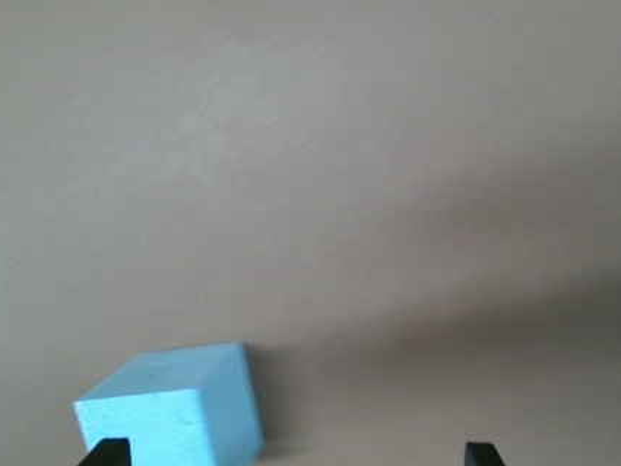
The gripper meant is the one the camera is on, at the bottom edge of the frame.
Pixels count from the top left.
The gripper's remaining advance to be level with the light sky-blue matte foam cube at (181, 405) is 7.3 cm.
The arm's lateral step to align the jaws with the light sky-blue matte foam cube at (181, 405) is 5.5 cm left.
